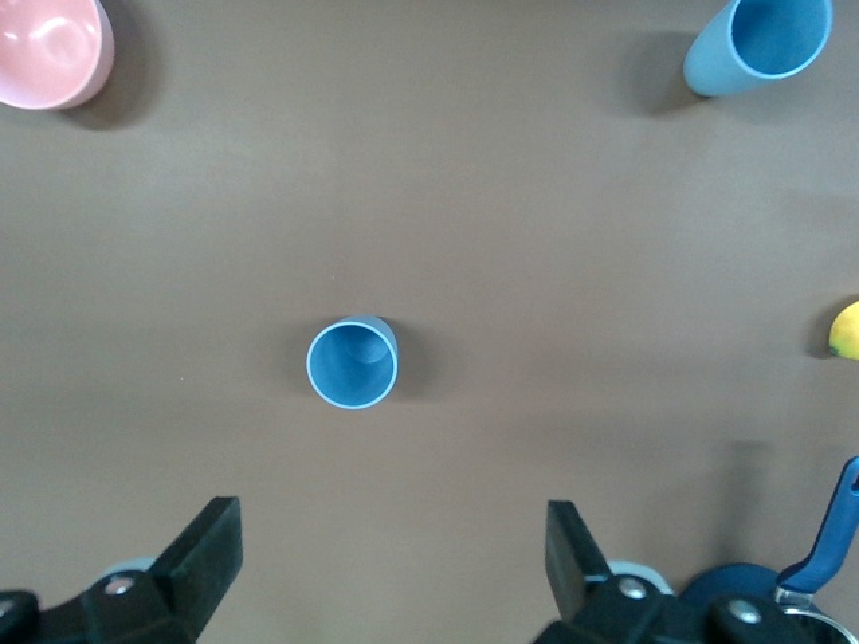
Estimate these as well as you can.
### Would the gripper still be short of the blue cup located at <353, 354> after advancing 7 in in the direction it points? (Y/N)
Y.

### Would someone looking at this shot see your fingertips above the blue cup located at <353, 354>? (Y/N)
N.

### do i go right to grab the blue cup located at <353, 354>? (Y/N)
N.

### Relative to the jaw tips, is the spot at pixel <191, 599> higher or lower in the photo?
Lower.

